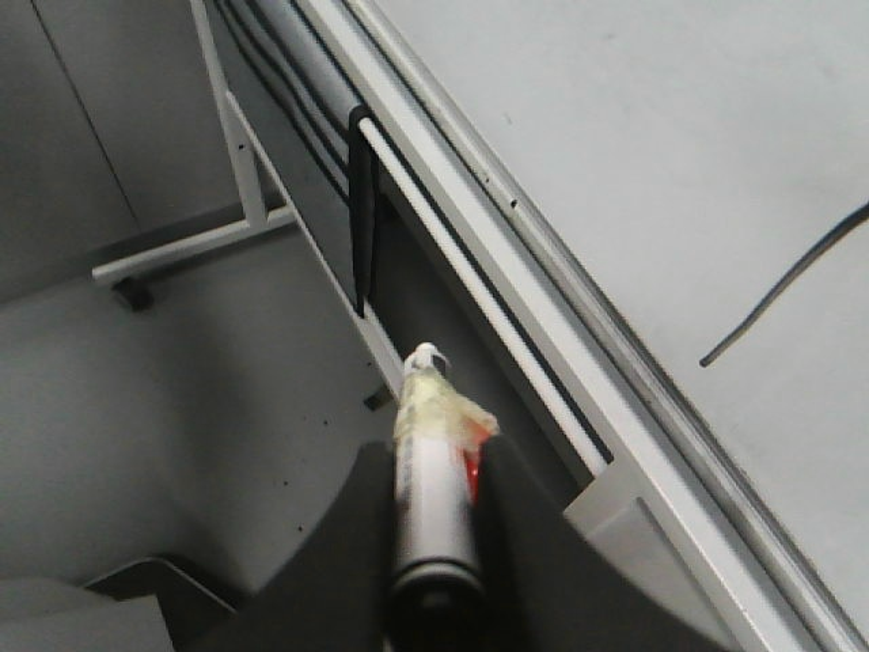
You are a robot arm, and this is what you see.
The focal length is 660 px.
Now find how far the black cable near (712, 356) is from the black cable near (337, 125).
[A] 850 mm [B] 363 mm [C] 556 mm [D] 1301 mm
B
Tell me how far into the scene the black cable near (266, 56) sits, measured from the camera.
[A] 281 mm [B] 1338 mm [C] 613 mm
C
